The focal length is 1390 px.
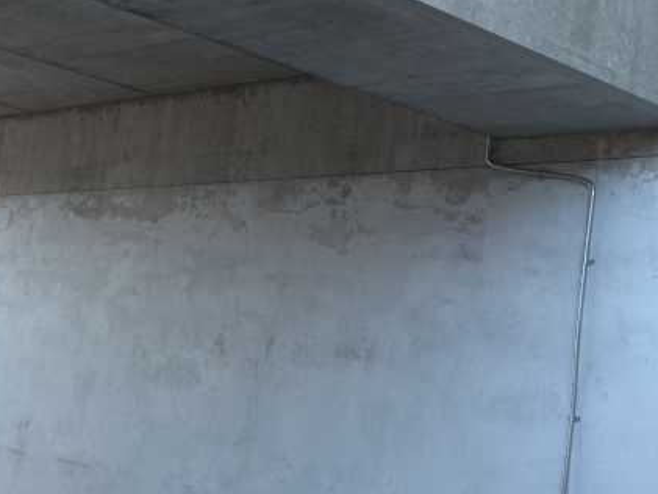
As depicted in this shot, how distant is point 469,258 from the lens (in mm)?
6681

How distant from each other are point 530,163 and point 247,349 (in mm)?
2057

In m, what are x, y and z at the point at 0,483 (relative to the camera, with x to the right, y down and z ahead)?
(-2.19, 1.58, 9.19)

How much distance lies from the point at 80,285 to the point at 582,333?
388 centimetres

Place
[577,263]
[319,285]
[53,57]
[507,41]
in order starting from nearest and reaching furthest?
[507,41] → [577,263] → [319,285] → [53,57]

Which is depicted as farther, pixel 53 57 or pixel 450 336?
pixel 53 57

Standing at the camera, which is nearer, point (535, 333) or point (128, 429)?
point (535, 333)

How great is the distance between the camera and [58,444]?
880 centimetres

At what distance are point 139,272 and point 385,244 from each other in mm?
2029

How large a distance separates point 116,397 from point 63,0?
2.70 m

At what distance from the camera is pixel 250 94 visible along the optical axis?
803 centimetres

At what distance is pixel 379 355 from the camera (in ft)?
22.9

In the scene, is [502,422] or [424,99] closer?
[424,99]

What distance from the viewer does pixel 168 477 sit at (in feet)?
26.2

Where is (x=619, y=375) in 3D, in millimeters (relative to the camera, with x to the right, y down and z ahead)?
(1254, 557, 5990)

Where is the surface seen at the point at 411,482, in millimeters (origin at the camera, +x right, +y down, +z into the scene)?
(401, 1140, 6704)

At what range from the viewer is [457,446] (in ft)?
21.5

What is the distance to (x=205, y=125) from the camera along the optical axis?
8.27 m

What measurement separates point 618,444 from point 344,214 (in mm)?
2074

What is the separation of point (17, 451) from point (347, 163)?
3.30m

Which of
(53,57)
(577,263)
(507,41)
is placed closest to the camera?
(507,41)

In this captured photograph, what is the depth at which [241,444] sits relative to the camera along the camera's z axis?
24.9ft

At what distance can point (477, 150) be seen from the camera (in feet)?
22.2
